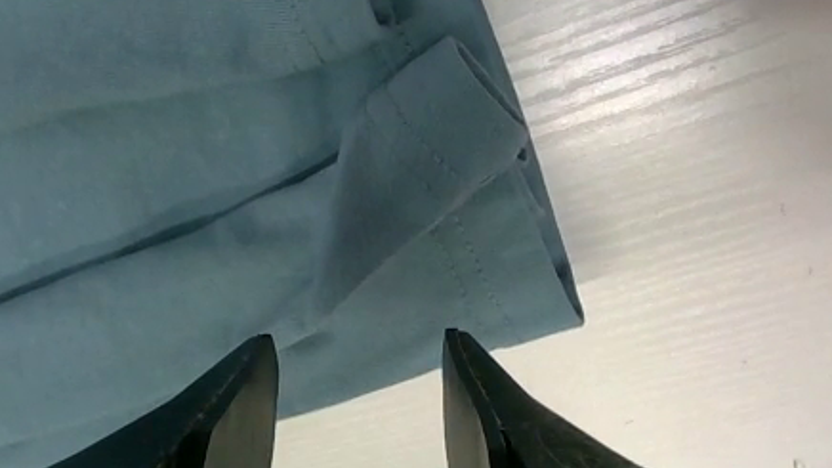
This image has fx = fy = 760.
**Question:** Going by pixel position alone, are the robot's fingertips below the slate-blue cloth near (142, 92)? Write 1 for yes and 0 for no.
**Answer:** 1

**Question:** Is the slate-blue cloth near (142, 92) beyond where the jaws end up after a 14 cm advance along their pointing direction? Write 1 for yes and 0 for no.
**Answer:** 0

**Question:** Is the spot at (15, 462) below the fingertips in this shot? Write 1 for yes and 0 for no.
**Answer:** 1

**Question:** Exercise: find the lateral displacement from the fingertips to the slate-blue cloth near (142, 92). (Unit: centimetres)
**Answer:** left 5.0

